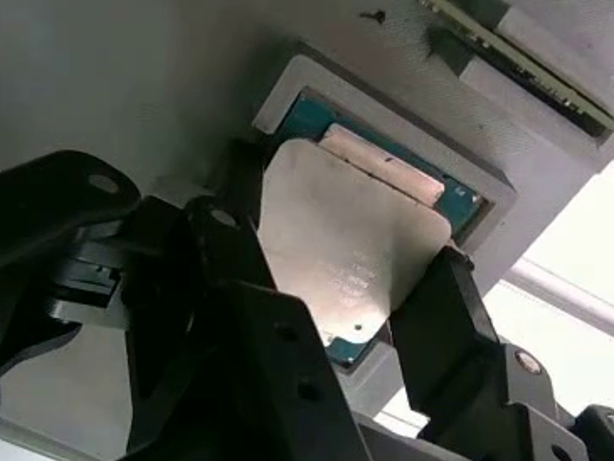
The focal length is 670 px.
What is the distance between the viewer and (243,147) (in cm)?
14.7

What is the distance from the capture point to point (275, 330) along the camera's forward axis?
8.9 centimetres

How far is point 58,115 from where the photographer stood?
148 millimetres

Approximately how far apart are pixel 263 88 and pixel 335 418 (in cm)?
8.6

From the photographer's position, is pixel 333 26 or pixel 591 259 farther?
pixel 591 259

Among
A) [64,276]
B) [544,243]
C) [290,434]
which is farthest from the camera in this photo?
[544,243]

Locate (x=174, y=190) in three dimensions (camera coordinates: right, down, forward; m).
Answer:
(-0.025, -0.007, 0.128)

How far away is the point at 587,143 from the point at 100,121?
102 millimetres

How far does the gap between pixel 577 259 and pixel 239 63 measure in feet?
0.33

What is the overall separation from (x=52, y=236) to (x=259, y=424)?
1.64 inches

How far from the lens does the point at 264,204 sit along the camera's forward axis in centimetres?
14.1

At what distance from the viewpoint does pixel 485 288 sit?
170 millimetres

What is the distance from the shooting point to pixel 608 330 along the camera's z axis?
186mm

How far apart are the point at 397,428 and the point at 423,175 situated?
0.09m

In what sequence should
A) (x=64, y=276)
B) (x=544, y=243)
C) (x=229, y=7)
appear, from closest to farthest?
1. (x=64, y=276)
2. (x=229, y=7)
3. (x=544, y=243)

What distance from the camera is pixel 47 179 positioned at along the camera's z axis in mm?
103

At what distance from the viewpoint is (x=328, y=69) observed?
5.36 inches

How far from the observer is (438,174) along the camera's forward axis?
0.14m

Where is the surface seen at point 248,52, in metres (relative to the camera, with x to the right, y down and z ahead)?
(-0.012, -0.037, 0.142)

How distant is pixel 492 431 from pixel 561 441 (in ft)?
0.03

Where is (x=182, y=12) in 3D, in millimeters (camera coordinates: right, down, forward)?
(-26, -45, 139)

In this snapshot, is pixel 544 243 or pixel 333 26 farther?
pixel 544 243

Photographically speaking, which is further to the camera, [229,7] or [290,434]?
[229,7]
